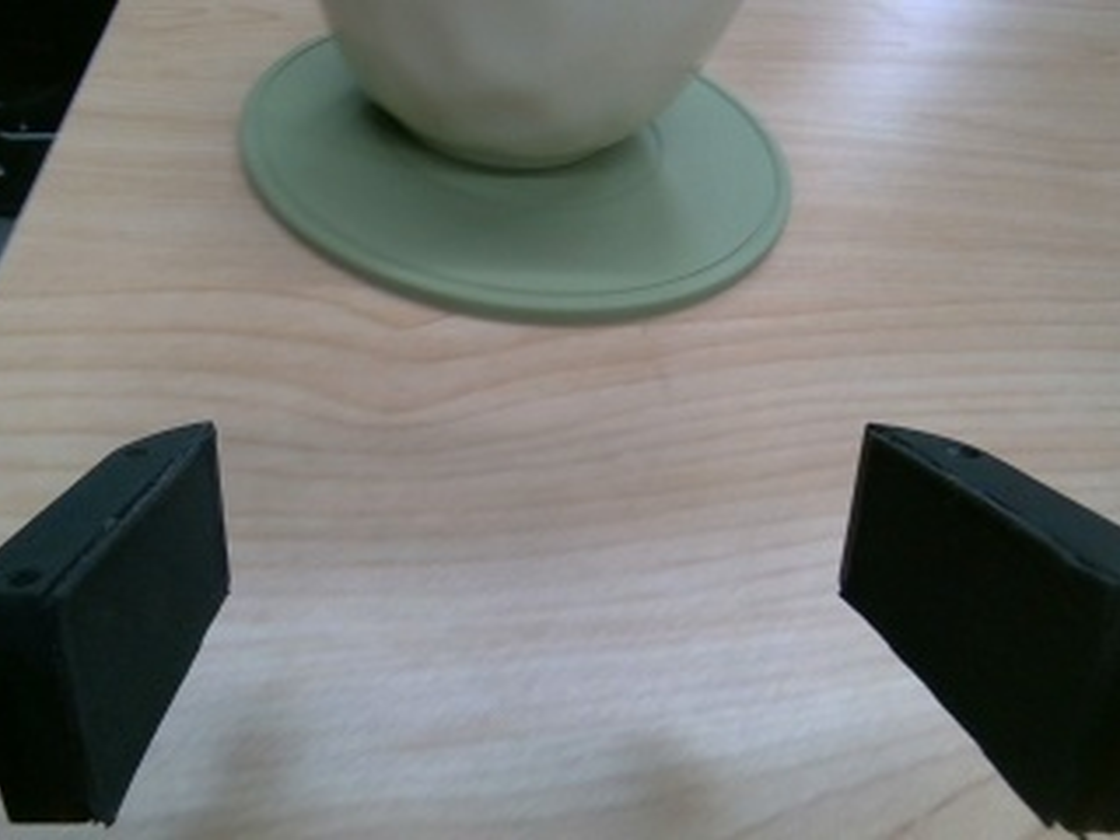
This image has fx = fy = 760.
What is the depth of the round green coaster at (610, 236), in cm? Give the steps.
True size ≈ 14.6 cm
Edge pixels: (242, 160), (785, 217)
Size in the image = √((785 - 242)² + (217 - 160)²) = 546 px
Depth = focal length × true size / size in the image = 760 × 14.6 / 546 = 20.3 cm
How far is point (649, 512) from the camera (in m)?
0.145
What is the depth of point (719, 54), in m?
0.280
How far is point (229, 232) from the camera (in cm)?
18.6
